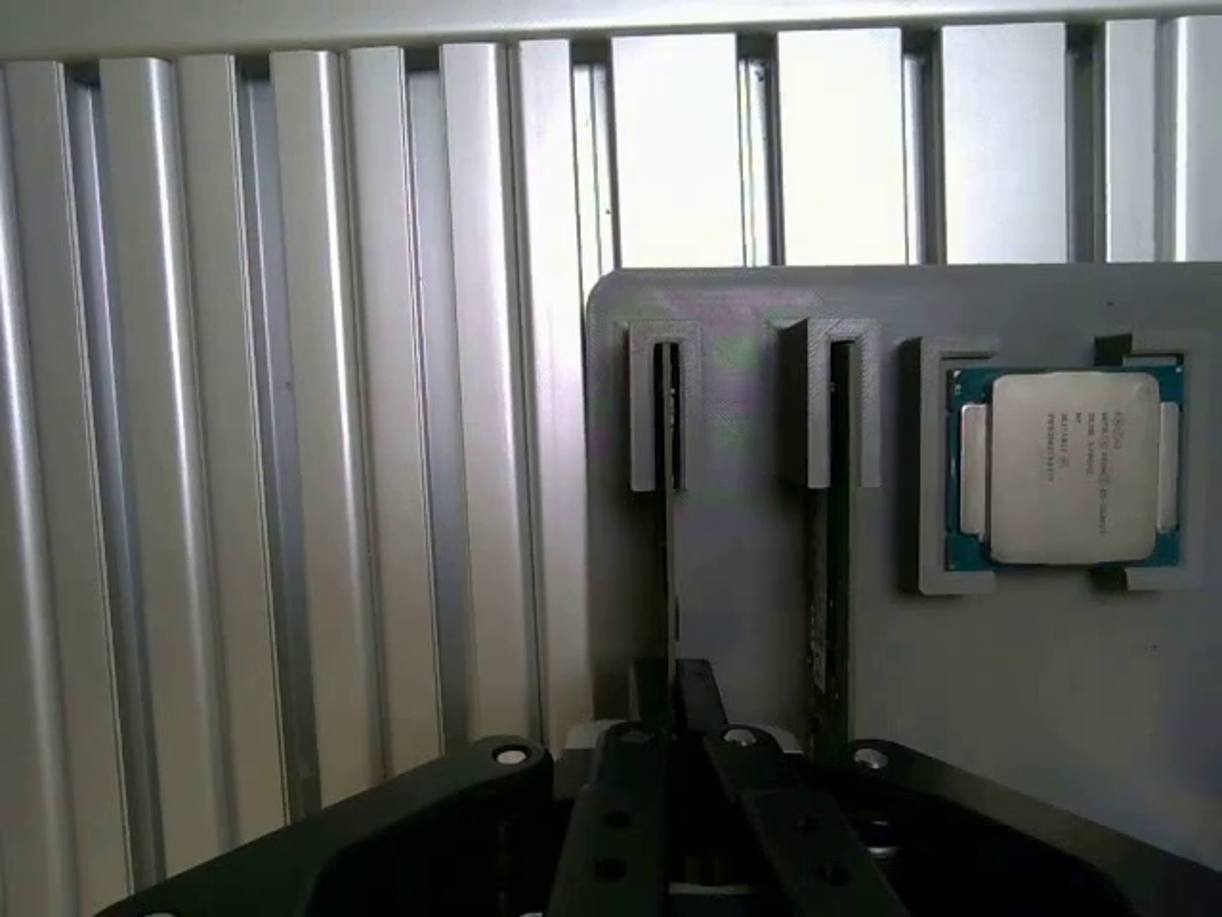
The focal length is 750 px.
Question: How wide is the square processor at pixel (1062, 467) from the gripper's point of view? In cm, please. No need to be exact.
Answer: Looks like 5cm.

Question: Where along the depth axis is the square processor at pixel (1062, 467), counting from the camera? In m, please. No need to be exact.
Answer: Estimated at 0.16m.

